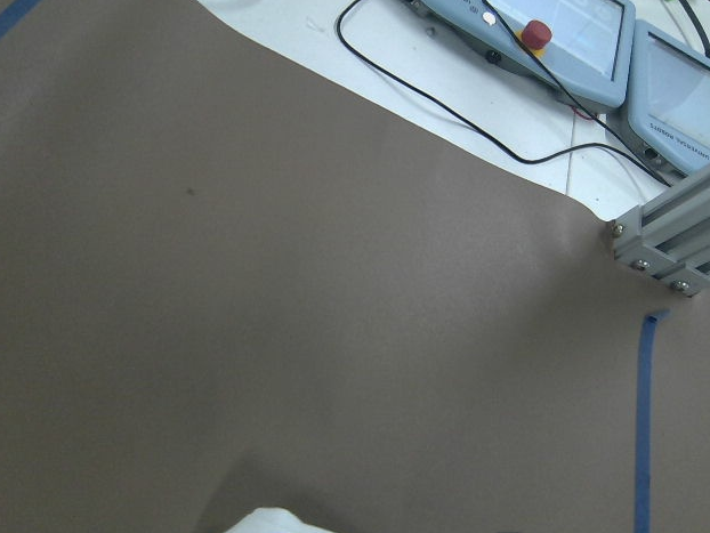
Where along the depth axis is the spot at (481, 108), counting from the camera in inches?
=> 20.9 inches
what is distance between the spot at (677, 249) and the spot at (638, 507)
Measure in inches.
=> 6.0 inches
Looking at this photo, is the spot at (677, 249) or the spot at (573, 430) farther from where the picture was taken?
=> The spot at (677, 249)
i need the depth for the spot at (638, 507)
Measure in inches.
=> 10.8 inches
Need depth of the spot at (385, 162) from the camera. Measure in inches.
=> 12.4 inches
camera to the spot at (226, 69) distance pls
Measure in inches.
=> 11.9 inches
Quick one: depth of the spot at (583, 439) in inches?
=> 11.0 inches
